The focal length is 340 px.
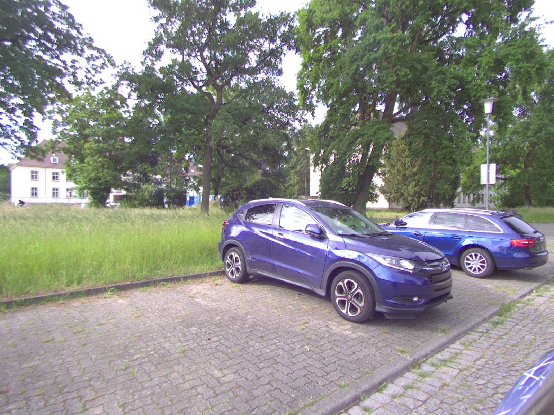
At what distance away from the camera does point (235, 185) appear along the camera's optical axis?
33627 millimetres

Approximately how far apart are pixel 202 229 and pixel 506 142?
52421 millimetres

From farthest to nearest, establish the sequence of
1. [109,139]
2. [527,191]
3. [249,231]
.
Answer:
[527,191] > [109,139] > [249,231]

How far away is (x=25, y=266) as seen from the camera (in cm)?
551

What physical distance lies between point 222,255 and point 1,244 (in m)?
4.06

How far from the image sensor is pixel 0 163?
2281cm

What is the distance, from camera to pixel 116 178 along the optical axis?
43976mm

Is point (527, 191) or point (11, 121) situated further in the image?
point (527, 191)

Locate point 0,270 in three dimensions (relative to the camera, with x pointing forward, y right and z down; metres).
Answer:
(4.98, -4.16, 0.92)

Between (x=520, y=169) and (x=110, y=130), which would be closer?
(x=110, y=130)

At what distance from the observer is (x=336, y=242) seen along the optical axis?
487 cm

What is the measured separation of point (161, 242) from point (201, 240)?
92 centimetres

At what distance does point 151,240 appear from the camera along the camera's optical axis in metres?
7.10

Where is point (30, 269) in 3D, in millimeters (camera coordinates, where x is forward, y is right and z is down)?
(5415, -4013, 973)

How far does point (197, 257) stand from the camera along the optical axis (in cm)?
744

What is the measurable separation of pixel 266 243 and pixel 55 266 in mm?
3723

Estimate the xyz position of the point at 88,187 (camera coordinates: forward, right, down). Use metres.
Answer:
(44.21, -24.93, -2.48)

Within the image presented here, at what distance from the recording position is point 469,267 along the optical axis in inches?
311

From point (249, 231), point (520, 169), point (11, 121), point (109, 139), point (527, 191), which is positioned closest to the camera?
point (249, 231)

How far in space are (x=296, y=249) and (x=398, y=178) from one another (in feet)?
136

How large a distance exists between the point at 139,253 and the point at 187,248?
118cm

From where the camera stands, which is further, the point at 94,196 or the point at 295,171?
the point at 295,171

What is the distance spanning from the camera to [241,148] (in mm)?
29551
